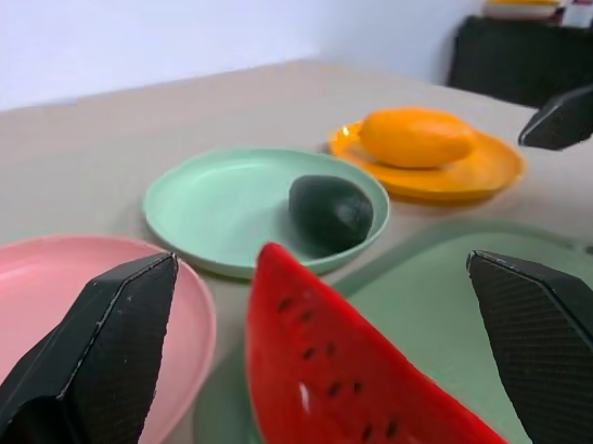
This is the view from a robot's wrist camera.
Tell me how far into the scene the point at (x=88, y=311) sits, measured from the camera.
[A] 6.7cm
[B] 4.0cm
[A]
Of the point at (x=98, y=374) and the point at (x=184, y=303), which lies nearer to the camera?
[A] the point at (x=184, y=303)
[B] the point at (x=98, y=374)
[B]
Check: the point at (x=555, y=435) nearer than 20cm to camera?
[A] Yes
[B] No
[A]
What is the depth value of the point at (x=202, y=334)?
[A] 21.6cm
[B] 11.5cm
[A]
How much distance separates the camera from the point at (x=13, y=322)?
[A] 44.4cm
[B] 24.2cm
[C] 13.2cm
[B]
